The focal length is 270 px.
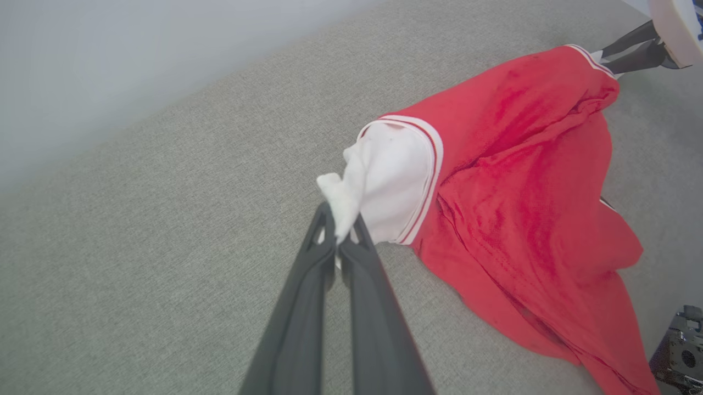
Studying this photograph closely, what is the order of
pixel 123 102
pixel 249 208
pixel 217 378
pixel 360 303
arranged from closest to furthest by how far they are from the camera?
pixel 360 303 → pixel 217 378 → pixel 249 208 → pixel 123 102

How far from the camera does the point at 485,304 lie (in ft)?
0.681

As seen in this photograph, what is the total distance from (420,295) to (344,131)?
0.555ft

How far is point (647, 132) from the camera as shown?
0.296m

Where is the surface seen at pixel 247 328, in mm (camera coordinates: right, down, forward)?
(-77, 105, 200)

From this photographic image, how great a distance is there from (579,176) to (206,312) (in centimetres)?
34.0

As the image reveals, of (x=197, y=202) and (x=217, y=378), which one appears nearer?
(x=217, y=378)

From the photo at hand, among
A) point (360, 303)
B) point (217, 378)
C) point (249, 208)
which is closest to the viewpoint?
point (360, 303)

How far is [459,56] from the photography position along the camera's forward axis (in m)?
0.329

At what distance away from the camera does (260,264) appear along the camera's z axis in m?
0.219

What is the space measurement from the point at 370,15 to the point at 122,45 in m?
0.349

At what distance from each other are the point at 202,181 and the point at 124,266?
9.4 cm

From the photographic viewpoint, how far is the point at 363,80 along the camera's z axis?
1.016ft

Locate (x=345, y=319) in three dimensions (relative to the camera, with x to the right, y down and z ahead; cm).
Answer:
(-0.4, 9.9, 20.4)

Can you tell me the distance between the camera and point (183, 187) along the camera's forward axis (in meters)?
0.251

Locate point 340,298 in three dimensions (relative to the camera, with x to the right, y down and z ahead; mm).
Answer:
(-8, 84, 210)

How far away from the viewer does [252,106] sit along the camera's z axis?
0.298 m

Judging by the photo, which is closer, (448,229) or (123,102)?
(448,229)

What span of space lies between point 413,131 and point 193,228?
0.203 m

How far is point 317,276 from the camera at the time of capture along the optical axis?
72 millimetres

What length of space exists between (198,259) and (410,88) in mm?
272

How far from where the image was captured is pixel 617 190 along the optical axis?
263 mm

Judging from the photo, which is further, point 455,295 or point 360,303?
point 455,295
